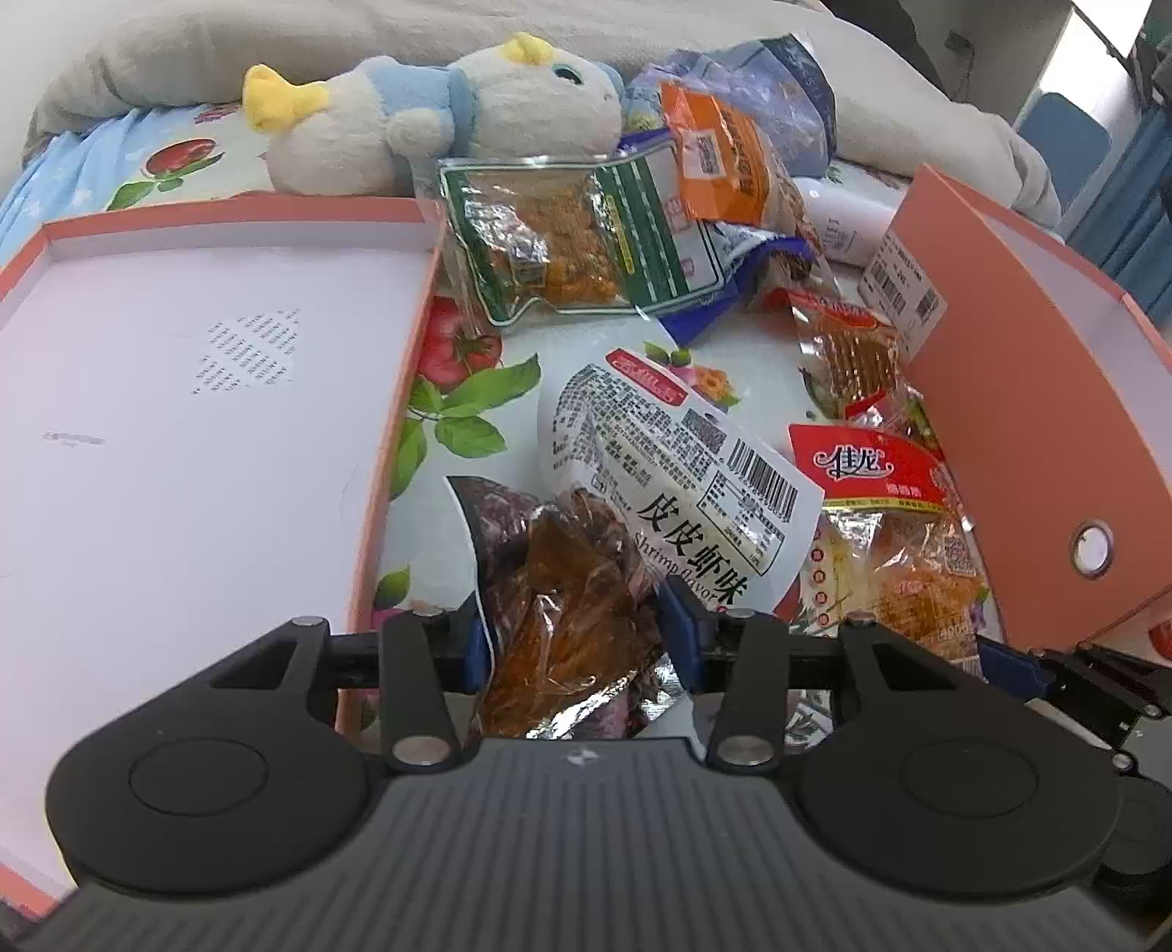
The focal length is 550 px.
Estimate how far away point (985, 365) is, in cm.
24.2
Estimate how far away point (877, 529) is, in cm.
21.0
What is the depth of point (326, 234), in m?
0.265
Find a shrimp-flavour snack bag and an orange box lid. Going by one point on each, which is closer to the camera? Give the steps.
Shrimp-flavour snack bag: pixel (659, 476), depth ≈ 16.6 cm
Orange box lid: pixel (182, 353), depth ≈ 21.1 cm
Depths: 16.6 < 21.1
Answer: shrimp-flavour snack bag
